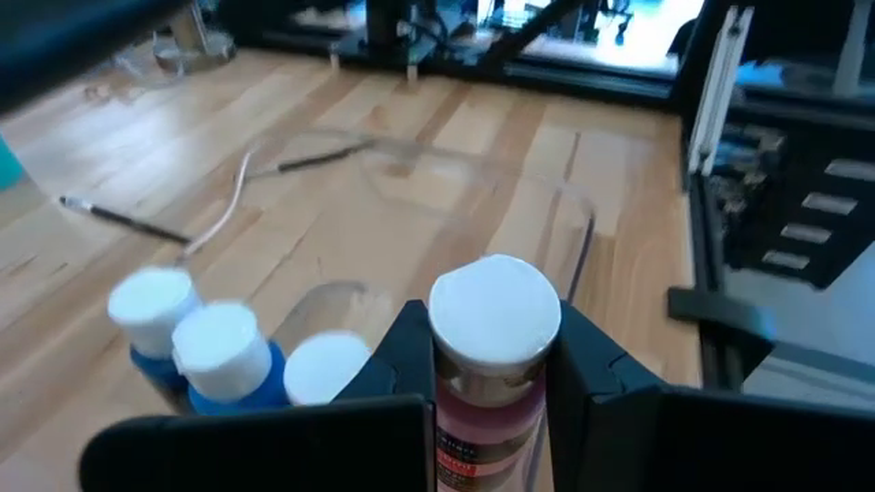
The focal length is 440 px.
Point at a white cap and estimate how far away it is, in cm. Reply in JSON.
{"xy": [153, 298], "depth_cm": 15.4}
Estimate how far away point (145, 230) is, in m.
0.33
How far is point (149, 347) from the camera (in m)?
0.15
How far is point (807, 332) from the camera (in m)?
1.39
